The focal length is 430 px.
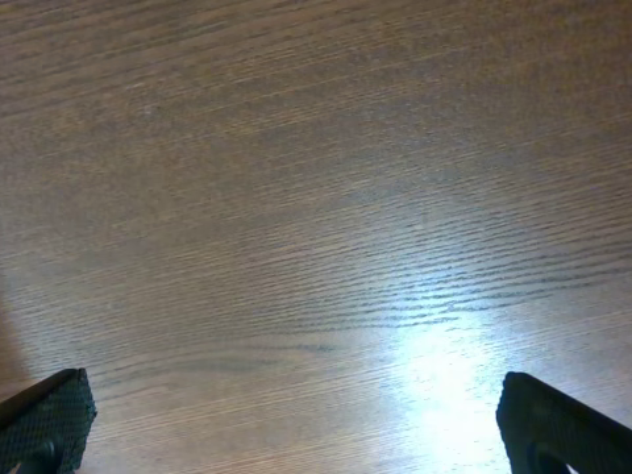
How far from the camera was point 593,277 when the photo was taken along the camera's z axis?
25.9 centimetres

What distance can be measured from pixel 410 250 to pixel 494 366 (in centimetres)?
10.0

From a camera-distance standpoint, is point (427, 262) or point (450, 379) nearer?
point (427, 262)

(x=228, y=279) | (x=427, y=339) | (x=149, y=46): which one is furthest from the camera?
(x=427, y=339)

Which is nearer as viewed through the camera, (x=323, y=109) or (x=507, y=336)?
(x=323, y=109)

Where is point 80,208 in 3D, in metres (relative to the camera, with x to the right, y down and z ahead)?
(-0.123, -0.015, 0.215)

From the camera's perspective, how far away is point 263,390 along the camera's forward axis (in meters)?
0.263

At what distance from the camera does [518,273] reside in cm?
25.3

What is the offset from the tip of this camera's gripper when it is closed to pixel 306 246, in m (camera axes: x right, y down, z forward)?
(0.000, -0.029, 0.140)

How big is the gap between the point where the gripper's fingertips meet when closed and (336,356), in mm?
170

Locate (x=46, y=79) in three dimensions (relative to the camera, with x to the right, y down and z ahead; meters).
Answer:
(-0.128, -0.075, 0.193)

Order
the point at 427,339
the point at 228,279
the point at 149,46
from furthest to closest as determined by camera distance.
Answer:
the point at 427,339 → the point at 228,279 → the point at 149,46

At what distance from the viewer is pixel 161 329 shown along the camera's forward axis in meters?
0.243

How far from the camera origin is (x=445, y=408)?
0.922ft

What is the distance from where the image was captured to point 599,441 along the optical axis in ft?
0.221

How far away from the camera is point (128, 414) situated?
0.260 m

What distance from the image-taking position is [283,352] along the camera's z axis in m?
0.255

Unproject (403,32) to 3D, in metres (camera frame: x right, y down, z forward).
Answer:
(0.041, -0.097, 0.204)

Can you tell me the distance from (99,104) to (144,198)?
50mm

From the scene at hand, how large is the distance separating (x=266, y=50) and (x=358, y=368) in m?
0.187

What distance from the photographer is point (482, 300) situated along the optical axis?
0.842 ft

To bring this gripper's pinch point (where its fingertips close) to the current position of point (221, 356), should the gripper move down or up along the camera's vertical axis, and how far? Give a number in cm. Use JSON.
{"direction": "down", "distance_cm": 3.7}

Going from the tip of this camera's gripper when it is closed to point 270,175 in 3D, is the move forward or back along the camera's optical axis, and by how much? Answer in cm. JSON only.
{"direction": "forward", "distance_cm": 12.5}

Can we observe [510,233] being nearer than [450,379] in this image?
Yes

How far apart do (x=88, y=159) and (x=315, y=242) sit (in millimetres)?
124

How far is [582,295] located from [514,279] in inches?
1.79

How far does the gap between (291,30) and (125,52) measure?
78mm
